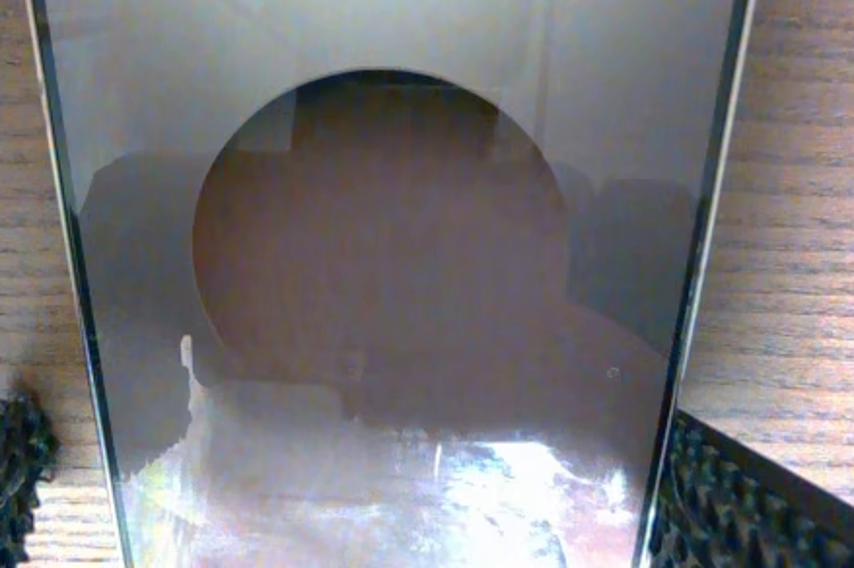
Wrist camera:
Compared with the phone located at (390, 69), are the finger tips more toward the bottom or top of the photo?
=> Bottom.
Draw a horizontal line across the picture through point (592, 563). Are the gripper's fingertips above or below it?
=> Above.
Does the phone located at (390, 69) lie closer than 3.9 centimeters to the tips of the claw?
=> No.
